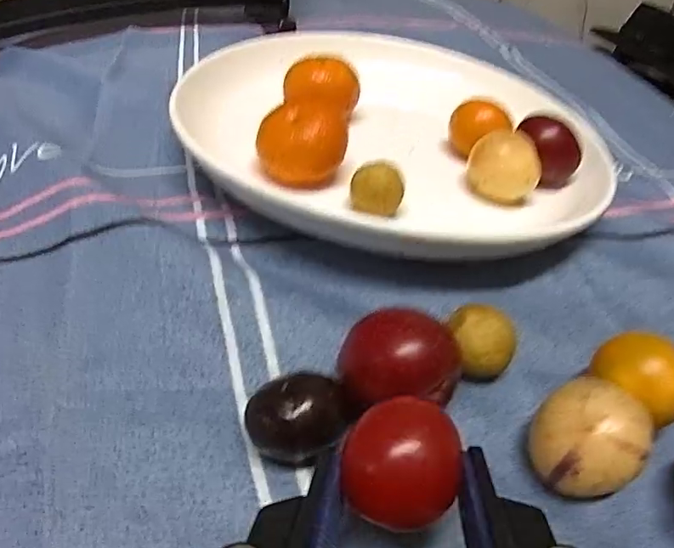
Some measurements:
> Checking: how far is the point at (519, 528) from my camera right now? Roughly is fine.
0.08 metres
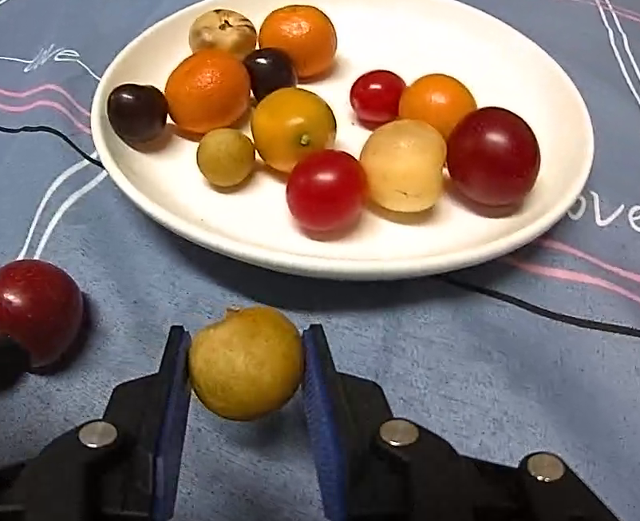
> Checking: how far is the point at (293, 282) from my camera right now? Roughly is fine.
0.19 metres
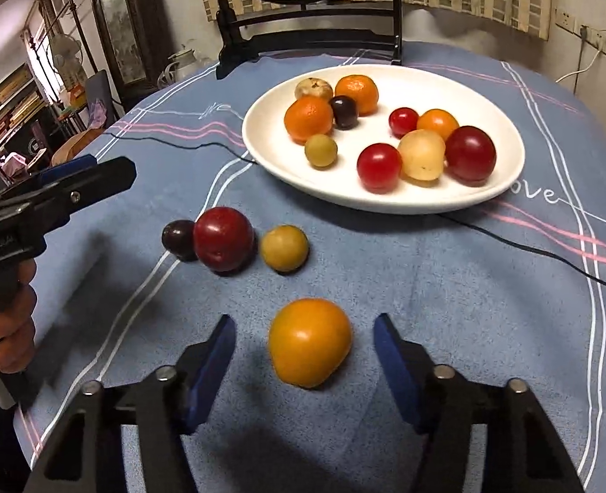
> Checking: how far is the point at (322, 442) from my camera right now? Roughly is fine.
0.10 metres
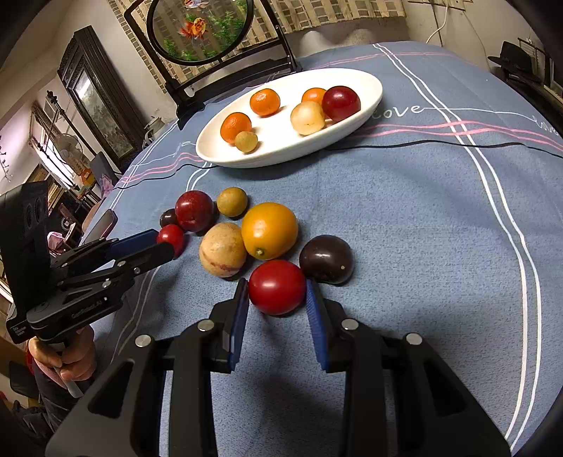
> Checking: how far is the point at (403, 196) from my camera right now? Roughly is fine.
0.13 metres
